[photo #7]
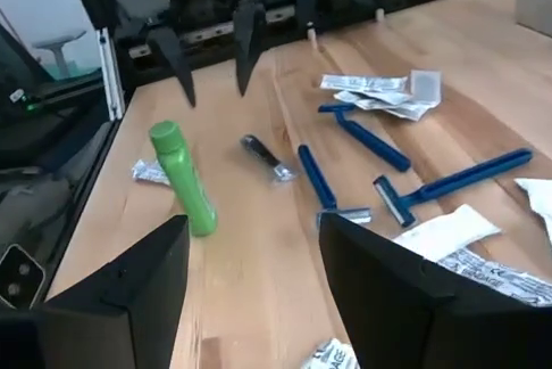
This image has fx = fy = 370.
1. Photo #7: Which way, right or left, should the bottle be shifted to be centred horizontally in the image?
Right.
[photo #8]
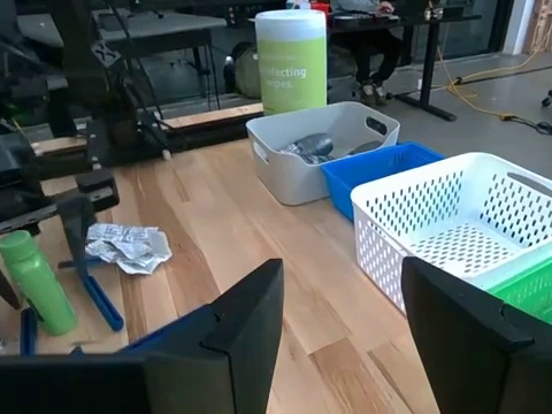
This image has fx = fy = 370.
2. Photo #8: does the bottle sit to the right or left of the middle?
Left.
